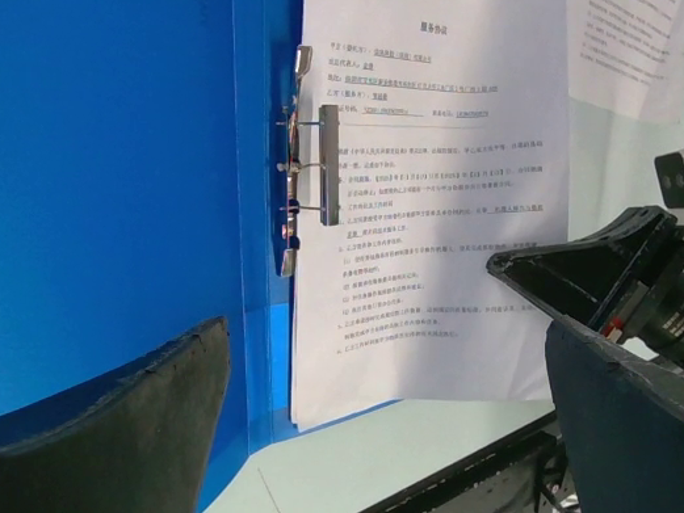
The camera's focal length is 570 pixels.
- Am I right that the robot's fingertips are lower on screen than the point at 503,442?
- No.
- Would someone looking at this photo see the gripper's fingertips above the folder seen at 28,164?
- No.
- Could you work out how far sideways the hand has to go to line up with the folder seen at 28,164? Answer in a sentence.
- The arm's lateral step to align the jaws with the folder seen at 28,164 is 0.156m left.
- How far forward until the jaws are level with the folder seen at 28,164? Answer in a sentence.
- Looking down the gripper's axis, the fingertips are behind the folder seen at 28,164 by 0.106m.
